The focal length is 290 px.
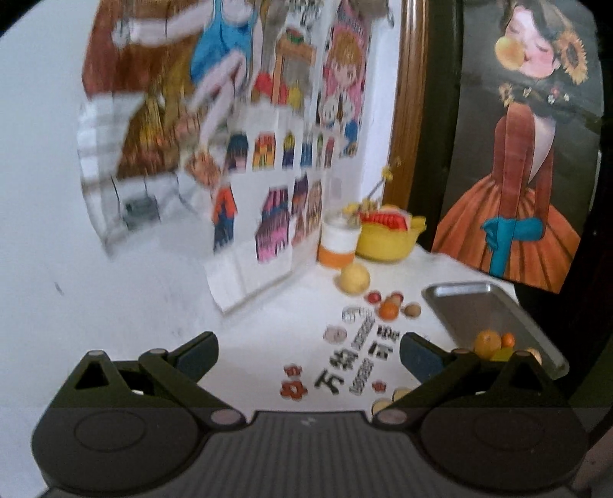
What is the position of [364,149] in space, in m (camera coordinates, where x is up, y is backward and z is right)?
(0.321, -0.721, 0.153)

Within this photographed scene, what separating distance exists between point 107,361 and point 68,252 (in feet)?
0.512

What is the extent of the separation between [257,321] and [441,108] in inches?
34.55

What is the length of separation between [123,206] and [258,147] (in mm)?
188

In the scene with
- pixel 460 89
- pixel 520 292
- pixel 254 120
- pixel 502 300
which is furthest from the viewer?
pixel 520 292

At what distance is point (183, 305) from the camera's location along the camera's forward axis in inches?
12.00

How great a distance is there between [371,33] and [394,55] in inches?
3.67

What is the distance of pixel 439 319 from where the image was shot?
18.15 inches

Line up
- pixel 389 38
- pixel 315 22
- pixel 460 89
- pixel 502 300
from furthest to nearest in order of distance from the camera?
pixel 460 89 > pixel 389 38 > pixel 502 300 > pixel 315 22

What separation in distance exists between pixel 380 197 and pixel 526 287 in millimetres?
687

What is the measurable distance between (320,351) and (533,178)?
92.1cm

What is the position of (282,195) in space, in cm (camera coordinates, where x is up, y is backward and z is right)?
(10.4, -40.3, -3.8)

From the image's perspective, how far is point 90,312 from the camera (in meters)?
0.195

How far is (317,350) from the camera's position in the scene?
371 millimetres

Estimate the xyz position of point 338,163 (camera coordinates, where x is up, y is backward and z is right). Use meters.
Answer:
(0.226, -0.594, 0.066)

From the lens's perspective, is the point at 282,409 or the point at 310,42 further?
the point at 310,42

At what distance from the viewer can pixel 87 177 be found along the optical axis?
16.2cm

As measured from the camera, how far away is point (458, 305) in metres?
0.503

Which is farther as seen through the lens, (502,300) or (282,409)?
(502,300)

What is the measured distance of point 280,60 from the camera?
30.9 centimetres

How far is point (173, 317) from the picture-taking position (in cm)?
29.6

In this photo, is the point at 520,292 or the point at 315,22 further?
the point at 520,292

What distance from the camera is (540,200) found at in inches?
28.29
